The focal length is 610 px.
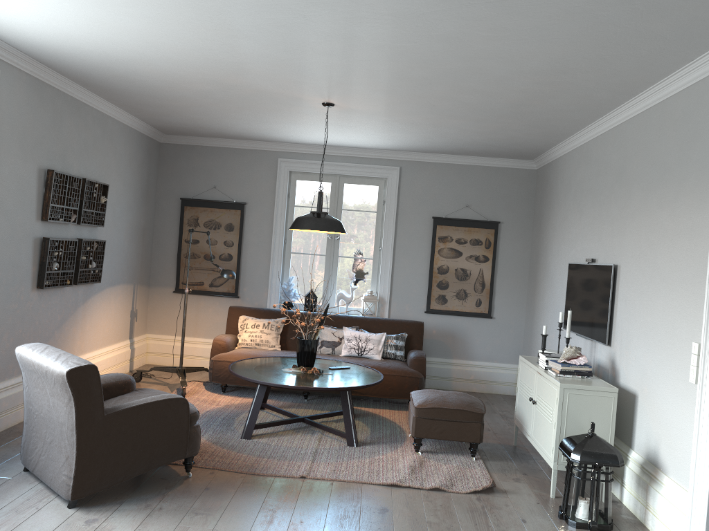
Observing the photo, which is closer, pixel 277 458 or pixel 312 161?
pixel 277 458

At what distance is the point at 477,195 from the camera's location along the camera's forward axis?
719 cm

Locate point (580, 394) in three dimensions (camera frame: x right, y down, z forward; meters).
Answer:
(1.48, 0.87, 4.01)

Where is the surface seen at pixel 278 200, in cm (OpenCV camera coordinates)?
(-90, -72, 726)

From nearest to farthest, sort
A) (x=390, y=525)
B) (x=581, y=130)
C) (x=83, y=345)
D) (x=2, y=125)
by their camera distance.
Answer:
(x=390, y=525), (x=2, y=125), (x=581, y=130), (x=83, y=345)

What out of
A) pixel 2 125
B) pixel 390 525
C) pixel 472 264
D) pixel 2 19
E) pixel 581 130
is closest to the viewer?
pixel 390 525

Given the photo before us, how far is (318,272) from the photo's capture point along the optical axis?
7.32 metres

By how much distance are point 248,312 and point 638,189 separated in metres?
4.10

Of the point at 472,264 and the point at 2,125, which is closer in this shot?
the point at 2,125

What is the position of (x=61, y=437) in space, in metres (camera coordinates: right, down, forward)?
(-1.62, 0.98, 3.40)

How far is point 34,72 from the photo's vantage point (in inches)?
182

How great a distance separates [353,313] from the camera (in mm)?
7302

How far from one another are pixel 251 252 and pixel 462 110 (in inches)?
130

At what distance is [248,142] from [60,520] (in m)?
4.90

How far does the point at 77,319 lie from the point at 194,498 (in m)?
2.73

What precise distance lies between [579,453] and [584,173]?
2.78 meters

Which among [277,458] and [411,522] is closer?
[411,522]

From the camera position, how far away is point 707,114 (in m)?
3.42

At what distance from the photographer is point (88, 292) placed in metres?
5.81

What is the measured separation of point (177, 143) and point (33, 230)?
2.80 metres

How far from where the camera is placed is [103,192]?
5869 mm

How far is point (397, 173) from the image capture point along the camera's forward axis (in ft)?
23.6

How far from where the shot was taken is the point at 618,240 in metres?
4.56
